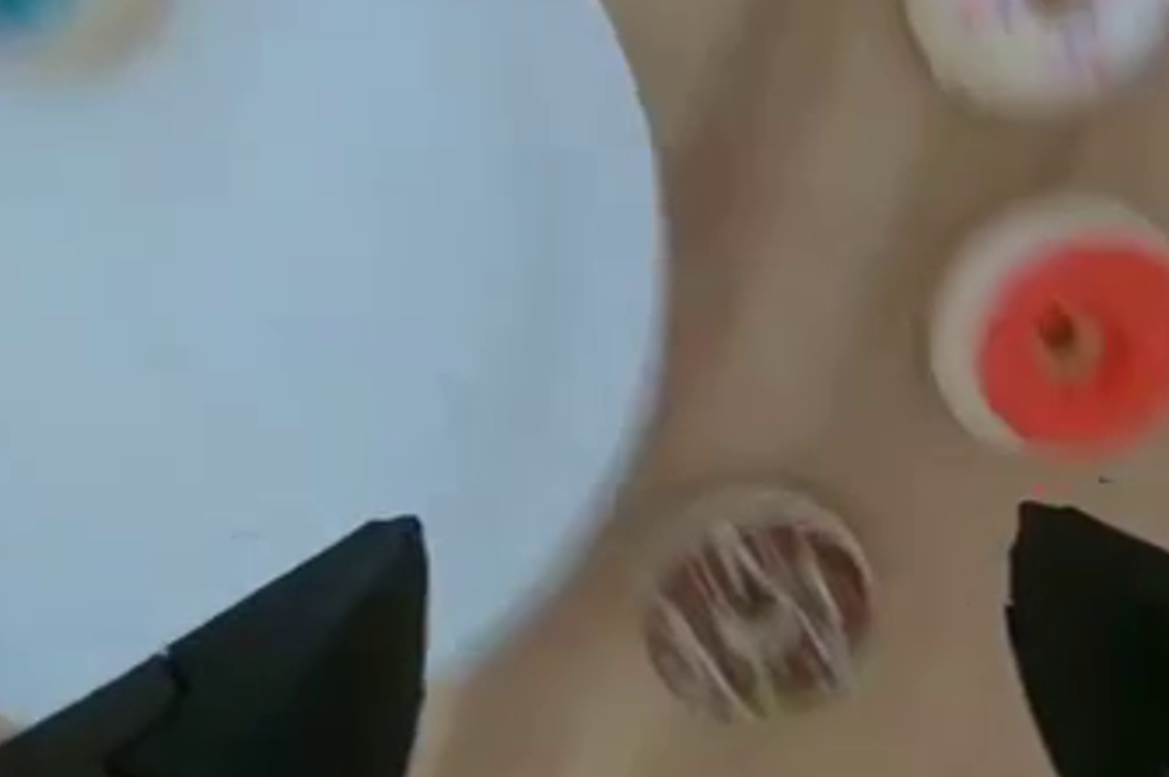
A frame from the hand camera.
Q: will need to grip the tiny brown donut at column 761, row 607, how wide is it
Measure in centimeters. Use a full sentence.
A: A grasp on the tiny brown donut at column 761, row 607 requires a jaw opening of about 5.1 cm.
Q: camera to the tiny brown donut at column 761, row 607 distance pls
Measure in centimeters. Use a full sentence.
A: The depth of the tiny brown donut at column 761, row 607 is 24.0 cm.
